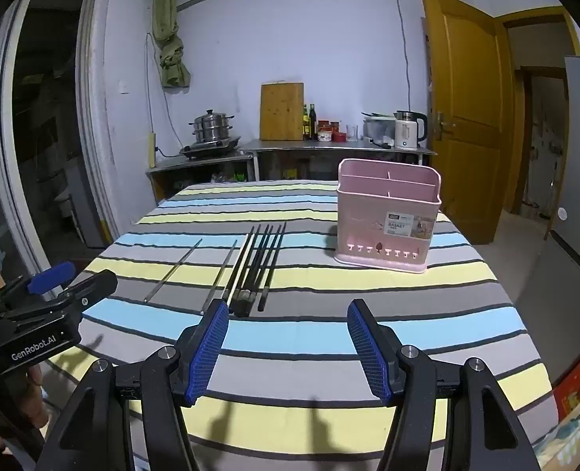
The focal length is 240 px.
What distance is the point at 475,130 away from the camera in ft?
3.940

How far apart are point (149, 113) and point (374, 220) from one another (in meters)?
1.646

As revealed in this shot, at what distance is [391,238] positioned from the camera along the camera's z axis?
0.319 metres

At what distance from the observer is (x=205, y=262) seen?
1.234 feet

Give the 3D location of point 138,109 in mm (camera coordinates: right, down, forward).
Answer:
(-962, -820, 1184)

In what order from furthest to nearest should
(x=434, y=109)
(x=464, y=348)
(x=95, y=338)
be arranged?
1. (x=434, y=109)
2. (x=95, y=338)
3. (x=464, y=348)

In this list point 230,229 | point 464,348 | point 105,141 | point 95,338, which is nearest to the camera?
point 464,348

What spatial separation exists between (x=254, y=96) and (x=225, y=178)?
0.709 m

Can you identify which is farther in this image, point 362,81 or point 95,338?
point 362,81

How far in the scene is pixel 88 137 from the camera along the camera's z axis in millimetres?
951

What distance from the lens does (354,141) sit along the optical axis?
1.547 meters

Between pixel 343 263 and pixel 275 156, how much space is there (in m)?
1.414

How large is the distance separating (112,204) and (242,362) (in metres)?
1.417

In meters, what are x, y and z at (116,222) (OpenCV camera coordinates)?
(-1.057, -0.090, 1.211)

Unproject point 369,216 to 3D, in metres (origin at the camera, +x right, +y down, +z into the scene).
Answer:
(0.107, -0.026, 0.316)

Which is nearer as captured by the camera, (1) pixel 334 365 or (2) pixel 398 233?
(1) pixel 334 365

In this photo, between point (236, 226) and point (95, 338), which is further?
point (236, 226)

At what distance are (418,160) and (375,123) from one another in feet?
1.249

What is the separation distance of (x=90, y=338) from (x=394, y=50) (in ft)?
7.048

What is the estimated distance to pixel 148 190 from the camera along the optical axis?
1410mm

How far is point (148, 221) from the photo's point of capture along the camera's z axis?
21.43 inches

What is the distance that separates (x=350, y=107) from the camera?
1.566 metres

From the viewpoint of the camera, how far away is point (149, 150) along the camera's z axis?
1.335m
